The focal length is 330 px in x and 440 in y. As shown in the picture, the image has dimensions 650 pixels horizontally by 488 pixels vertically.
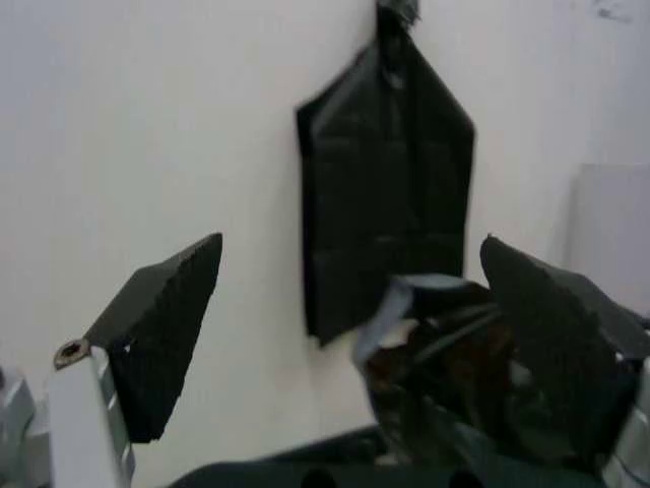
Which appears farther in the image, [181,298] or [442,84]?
[442,84]

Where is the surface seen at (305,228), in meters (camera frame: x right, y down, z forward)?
(-0.030, -0.021, 0.506)

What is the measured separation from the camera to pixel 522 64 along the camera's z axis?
0.638 m

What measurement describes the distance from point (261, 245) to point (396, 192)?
225 mm

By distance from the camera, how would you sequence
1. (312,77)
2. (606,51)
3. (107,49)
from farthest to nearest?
(606,51) → (312,77) → (107,49)

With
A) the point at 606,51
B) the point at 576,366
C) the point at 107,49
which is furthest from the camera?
the point at 606,51

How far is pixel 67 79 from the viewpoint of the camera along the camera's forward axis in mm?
386

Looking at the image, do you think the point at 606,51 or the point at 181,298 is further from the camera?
the point at 606,51

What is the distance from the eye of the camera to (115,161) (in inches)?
16.32

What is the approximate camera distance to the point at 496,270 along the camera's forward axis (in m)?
0.117

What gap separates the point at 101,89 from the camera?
399 mm

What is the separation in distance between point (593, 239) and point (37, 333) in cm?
98.6

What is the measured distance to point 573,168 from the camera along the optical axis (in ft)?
2.401

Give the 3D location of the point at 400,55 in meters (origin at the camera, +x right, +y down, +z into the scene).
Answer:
(0.117, -0.221, 0.507)

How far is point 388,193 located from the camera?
0.532 metres

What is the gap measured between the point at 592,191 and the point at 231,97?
74.5 centimetres

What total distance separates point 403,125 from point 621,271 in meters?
0.518

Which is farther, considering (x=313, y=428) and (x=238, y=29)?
(x=313, y=428)

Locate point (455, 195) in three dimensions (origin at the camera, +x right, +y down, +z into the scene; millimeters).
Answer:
(226, -66, 569)

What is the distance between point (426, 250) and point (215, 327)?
0.357 metres

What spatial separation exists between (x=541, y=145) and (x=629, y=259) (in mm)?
231

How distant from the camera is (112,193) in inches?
16.45

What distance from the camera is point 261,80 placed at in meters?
0.467
